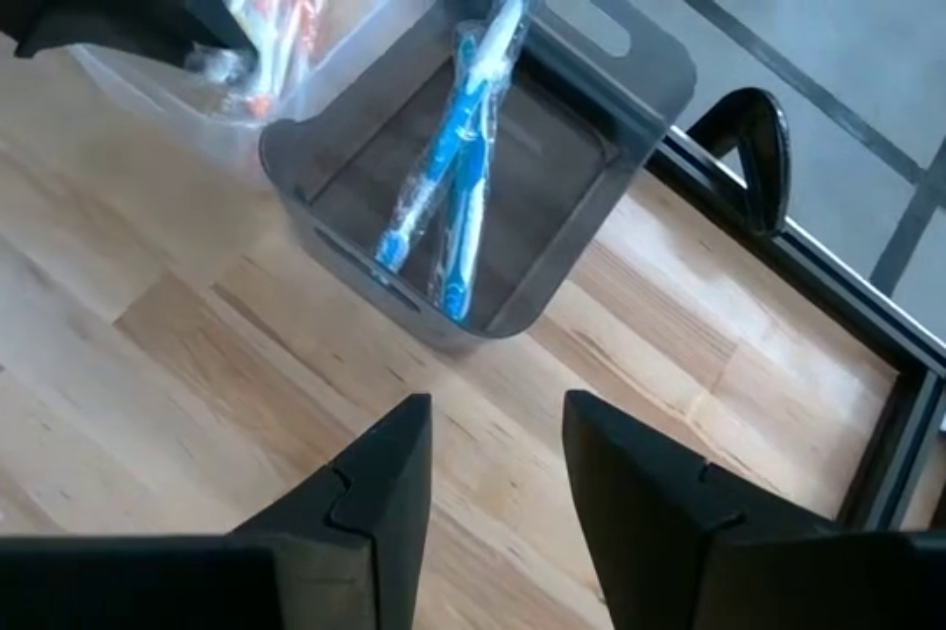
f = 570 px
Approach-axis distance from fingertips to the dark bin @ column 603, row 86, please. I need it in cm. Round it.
26

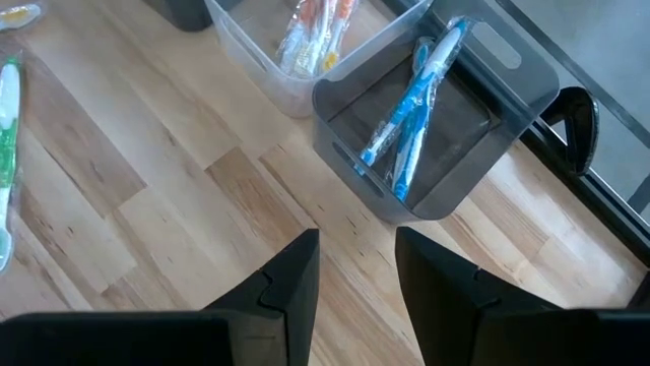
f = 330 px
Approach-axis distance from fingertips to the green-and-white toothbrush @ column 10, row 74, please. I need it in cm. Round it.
20

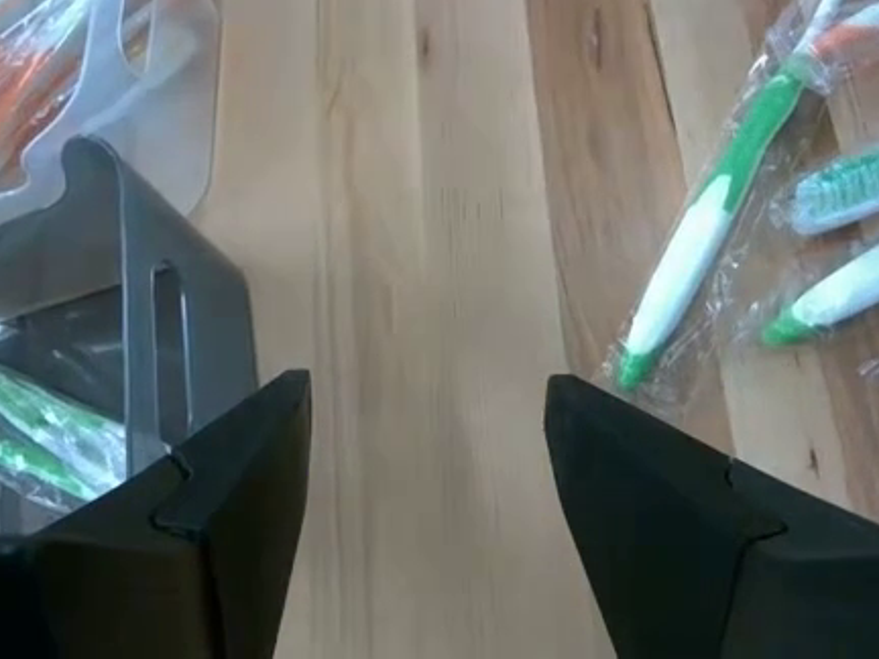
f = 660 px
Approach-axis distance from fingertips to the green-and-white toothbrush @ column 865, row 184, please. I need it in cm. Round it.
9

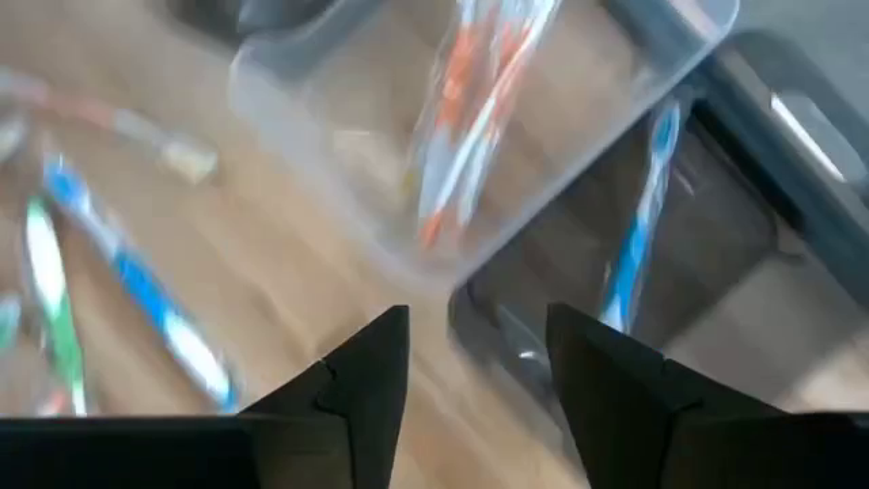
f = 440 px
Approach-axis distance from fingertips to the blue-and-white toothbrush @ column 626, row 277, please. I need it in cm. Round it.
14

